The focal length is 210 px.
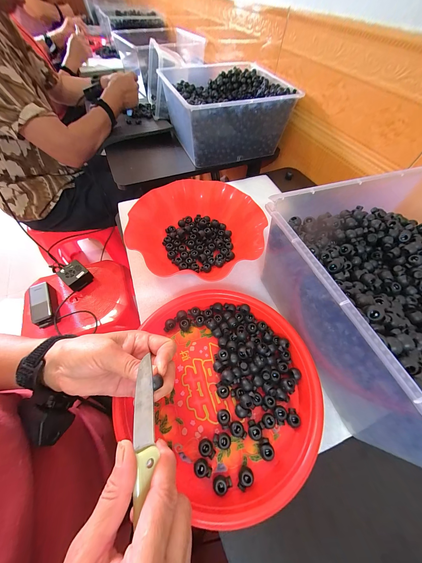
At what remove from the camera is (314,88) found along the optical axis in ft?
1.57

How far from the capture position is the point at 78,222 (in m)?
0.79

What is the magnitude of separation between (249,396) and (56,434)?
211 millimetres

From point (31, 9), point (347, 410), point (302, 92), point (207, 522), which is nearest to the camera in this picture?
point (207, 522)

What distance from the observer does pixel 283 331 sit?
299mm

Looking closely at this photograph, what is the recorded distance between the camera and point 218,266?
35.9cm

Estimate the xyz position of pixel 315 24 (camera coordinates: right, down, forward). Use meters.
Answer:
(0.216, -0.534, 0.430)

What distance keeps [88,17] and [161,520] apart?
2.47 metres

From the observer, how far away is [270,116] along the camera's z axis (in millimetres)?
498

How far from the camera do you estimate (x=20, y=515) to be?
0.18m

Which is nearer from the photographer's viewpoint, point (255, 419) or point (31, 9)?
point (255, 419)

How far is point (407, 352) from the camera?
180mm

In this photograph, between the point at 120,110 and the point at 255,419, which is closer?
the point at 255,419

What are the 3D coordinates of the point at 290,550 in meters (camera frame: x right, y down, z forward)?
(0.076, 0.259, 0.202)

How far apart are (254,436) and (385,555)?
15.5cm

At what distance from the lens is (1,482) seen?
0.19 m

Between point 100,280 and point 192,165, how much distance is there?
464 mm

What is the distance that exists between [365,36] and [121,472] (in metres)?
0.70

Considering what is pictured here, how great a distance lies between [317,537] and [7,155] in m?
0.99

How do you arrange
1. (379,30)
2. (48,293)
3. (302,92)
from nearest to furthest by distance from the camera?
(379,30)
(302,92)
(48,293)

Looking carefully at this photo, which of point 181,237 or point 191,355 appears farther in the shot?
point 181,237

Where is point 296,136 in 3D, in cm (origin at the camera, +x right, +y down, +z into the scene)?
(22.8, -38.8, 55.7)

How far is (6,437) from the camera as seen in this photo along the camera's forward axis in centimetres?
20.8
